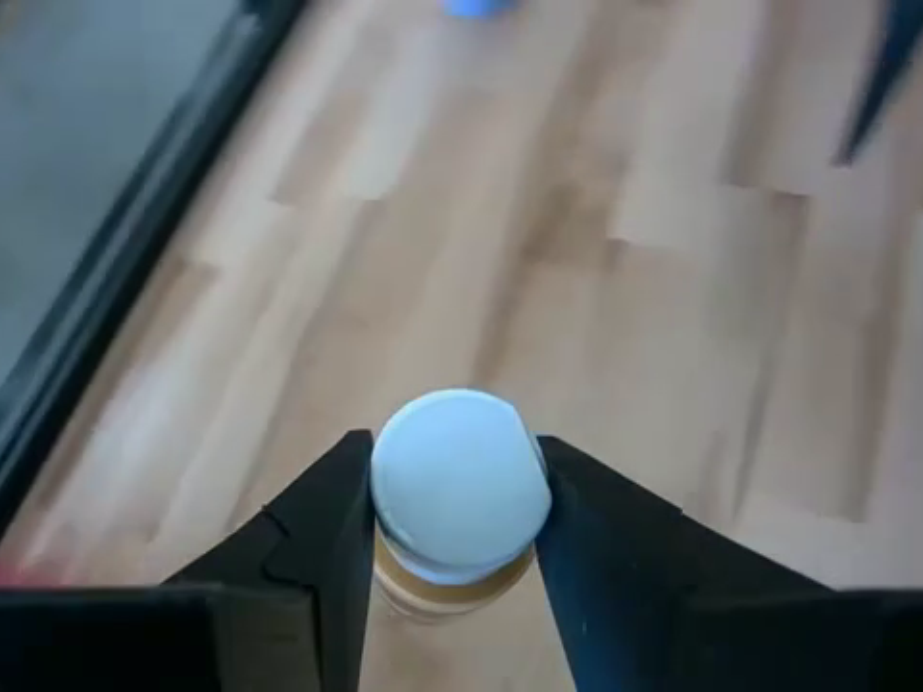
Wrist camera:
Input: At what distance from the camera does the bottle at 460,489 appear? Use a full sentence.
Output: The depth of the bottle at 460,489 is 9 cm.
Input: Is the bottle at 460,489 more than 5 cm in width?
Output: Nope
